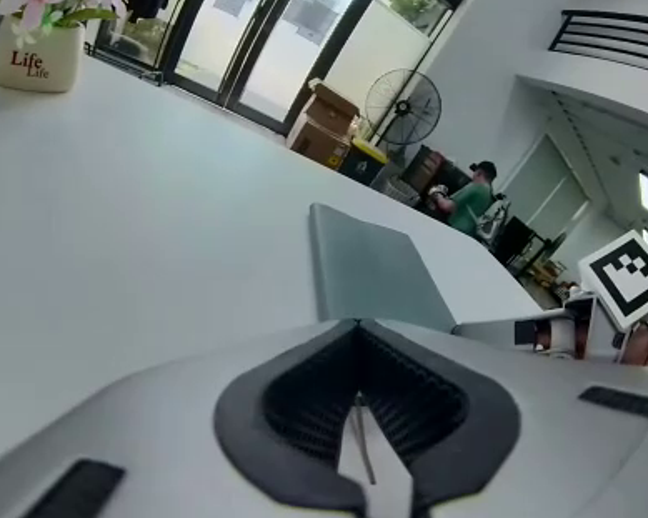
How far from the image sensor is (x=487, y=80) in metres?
2.11

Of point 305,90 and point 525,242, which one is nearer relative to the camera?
point 305,90

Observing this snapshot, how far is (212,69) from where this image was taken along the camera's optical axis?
2.11m

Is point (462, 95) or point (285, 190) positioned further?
point (462, 95)

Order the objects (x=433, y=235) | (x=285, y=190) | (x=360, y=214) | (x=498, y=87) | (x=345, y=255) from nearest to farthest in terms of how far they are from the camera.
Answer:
(x=345, y=255), (x=285, y=190), (x=360, y=214), (x=433, y=235), (x=498, y=87)

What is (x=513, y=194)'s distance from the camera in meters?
3.46

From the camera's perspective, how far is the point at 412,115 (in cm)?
236.8

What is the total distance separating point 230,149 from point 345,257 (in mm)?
224

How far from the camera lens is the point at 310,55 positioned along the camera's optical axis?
2.12 m

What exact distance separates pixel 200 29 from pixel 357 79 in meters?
1.81

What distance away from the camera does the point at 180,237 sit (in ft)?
0.60

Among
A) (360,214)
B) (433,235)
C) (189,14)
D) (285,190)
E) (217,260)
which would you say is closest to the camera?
(217,260)

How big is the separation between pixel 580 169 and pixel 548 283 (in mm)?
2735

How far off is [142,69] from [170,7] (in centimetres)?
71.3

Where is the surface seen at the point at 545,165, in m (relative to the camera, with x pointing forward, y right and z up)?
(3.132, 3.786, 1.416)

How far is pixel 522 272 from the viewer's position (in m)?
4.14

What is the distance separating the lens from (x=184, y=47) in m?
1.91

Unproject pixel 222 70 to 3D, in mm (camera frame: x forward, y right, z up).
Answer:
(2138, -1159, 1931)

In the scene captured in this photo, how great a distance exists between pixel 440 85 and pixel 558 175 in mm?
3342

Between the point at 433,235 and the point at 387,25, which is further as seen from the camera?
the point at 387,25

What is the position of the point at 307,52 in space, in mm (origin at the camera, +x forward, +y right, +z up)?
(2095, -237, 2149)

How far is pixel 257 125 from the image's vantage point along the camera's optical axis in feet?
8.36

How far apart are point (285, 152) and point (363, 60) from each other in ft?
8.81
